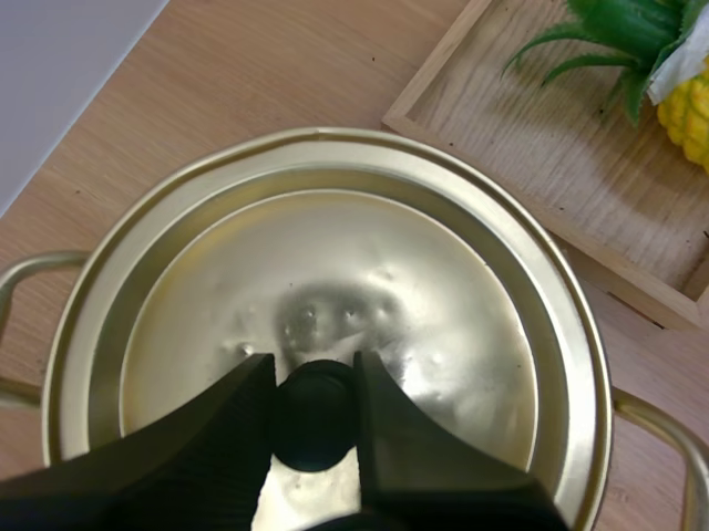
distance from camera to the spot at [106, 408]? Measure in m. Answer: 0.136 m
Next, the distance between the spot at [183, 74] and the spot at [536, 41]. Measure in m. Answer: 0.177 m
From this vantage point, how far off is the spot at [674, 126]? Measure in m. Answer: 0.170 m
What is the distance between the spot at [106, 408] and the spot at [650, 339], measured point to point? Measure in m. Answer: 0.224 m
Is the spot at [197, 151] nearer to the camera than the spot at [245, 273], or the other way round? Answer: the spot at [245, 273]
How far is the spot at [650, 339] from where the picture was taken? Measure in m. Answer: 0.197 m
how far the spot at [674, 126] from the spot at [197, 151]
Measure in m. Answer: 0.218 m
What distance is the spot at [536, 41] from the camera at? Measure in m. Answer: 0.177 m
